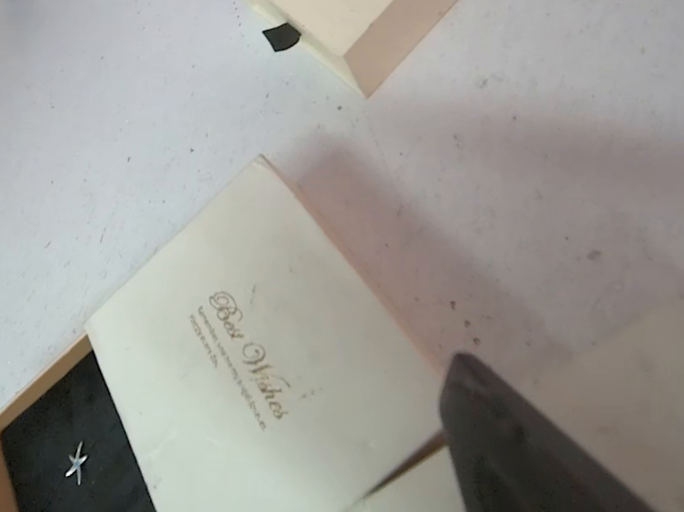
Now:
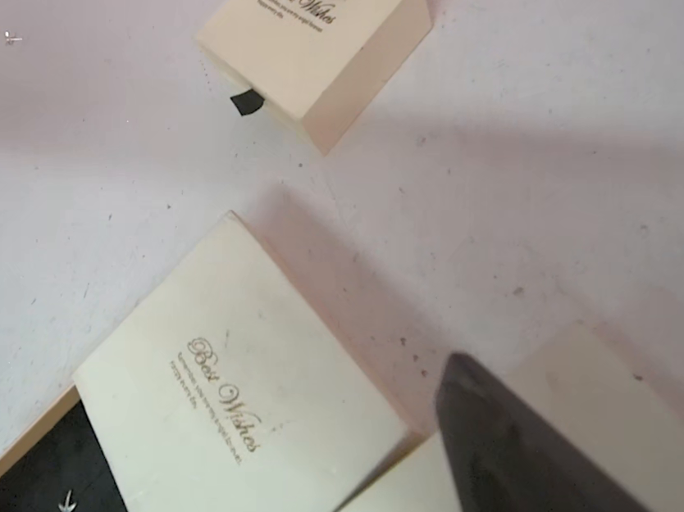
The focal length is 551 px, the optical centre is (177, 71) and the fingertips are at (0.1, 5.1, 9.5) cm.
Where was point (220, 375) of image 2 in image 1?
[244, 333]
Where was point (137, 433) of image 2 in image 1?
[152, 389]
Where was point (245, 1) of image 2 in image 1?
out of view
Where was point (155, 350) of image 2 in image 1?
[174, 302]
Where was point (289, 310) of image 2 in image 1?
[324, 265]
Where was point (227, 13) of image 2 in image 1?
out of view
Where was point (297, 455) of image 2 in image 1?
[330, 425]
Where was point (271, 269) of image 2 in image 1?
[304, 221]
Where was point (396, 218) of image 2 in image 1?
[450, 168]
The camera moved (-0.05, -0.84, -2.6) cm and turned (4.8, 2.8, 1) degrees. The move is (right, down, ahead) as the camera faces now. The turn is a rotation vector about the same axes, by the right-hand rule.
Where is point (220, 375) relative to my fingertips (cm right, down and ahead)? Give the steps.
Same point in image 1: (244, 333)
Lens distortion: small, but non-square pixels can throw off triangulation
Depth by eye ≈ 19.9 cm
Right of the camera ≈ 1.6 cm
Down from the camera ≈ 10.3 cm
Offset = (right, down, depth) - fingertips = (1.6, 10.3, 19.9) - (0.1, 5.1, 9.5) = (1.5, 5.2, 10.4) cm
Between the fingers? no
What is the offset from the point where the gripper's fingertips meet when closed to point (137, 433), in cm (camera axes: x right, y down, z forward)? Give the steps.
Same point in image 1: (152, 389)
Lens distortion: small, but non-square pixels can throw off triangulation
Depth by eye ≈ 20.4 cm
Right of the camera ≈ -1.5 cm
Down from the camera ≈ 12.5 cm
Offset = (right, down, depth) - fingertips = (-1.5, 12.5, 20.4) - (0.1, 5.1, 9.5) = (-1.6, 7.4, 10.9) cm
Between the fingers? no
